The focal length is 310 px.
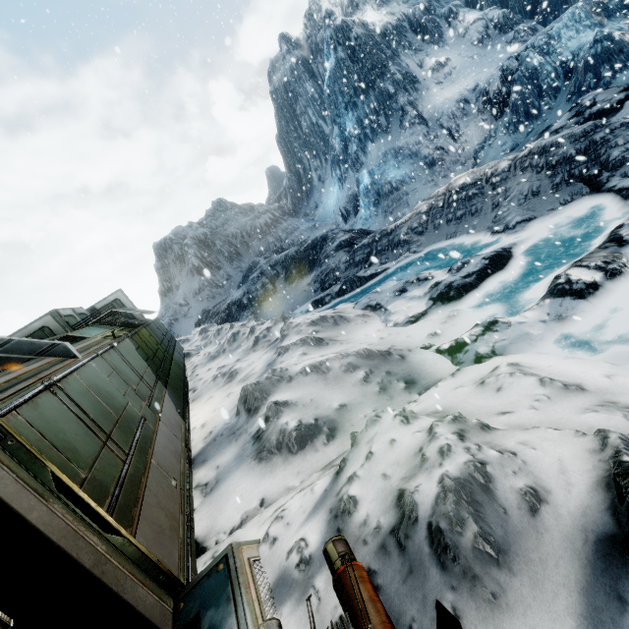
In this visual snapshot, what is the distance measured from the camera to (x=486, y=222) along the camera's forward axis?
11.2 meters

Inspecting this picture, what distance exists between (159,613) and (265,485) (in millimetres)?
1894

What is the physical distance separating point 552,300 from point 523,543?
15.7ft

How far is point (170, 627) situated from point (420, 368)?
4990 millimetres

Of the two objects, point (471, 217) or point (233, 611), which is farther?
point (471, 217)

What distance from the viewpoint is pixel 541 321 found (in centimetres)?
550

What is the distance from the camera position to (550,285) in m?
6.11

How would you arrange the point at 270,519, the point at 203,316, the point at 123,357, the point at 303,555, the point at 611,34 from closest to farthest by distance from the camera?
the point at 303,555 < the point at 270,519 < the point at 123,357 < the point at 611,34 < the point at 203,316

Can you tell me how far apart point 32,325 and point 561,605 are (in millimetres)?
15220

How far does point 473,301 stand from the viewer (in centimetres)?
771

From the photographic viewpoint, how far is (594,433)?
2.64m

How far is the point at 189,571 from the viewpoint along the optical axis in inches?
148

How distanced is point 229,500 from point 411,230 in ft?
43.4

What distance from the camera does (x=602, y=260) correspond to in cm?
571

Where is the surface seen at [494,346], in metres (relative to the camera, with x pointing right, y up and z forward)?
(3.19, -0.57, 5.57)

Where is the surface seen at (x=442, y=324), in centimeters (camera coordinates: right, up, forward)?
(298, -24, 730)

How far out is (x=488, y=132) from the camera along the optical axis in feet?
73.0

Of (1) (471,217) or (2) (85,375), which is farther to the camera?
(1) (471,217)

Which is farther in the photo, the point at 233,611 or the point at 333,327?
the point at 333,327

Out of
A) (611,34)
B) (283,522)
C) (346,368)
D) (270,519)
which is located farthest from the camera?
(611,34)

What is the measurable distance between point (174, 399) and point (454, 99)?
2967 centimetres

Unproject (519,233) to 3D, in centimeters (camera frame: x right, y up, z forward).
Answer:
(605, 239, 928)

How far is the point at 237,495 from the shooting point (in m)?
4.81
